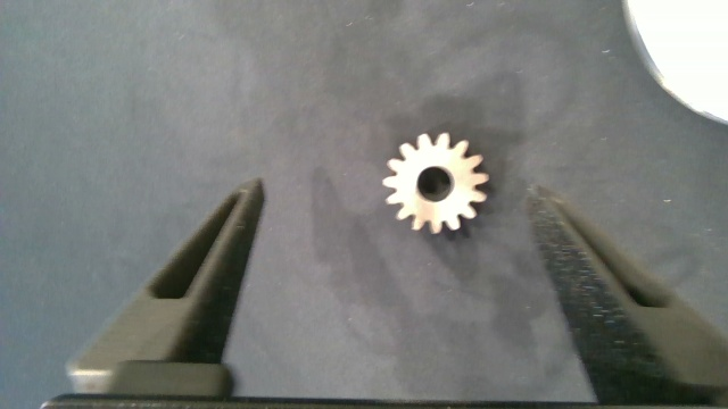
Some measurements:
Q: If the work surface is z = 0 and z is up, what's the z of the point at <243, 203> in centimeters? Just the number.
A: 8.1
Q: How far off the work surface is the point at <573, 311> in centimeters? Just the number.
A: 8.5
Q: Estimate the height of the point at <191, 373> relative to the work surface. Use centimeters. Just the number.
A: 13.0
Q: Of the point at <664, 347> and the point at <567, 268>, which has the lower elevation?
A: point at <567, 268>
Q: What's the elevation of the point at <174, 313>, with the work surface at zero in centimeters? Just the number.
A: 12.0
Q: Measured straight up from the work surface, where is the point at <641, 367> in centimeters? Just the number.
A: 10.9
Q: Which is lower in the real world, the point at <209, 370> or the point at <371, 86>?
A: point at <371, 86>
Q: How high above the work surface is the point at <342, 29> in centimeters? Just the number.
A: 0.0
